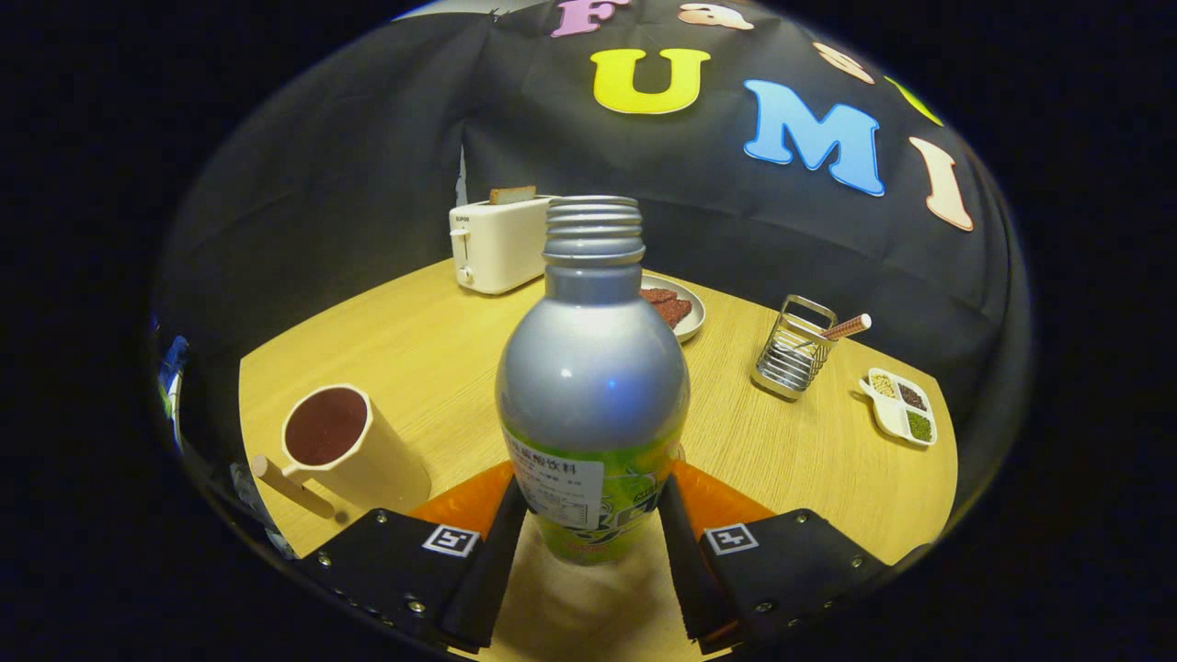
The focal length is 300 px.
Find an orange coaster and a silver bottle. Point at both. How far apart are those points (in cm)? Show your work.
Orange coaster: at (464, 505), depth: about 9.2 cm
Silver bottle: at (593, 368), depth: about 7.4 cm
Offset across the image: about 8.2 cm
Depth offset = 9.2 - 7.4 = 1.8 cm
Total distance = sqrt(offset across the image^2 + depth offset^2) = sqrt(8.2^2 + 1.8^2) = 8.4 cm
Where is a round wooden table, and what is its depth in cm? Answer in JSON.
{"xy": [828, 478], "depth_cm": 18.4}
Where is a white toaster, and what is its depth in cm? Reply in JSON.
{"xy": [496, 245], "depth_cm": 43.2}
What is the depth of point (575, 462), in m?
0.079
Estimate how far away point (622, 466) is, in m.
0.081
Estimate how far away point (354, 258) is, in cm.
64.5
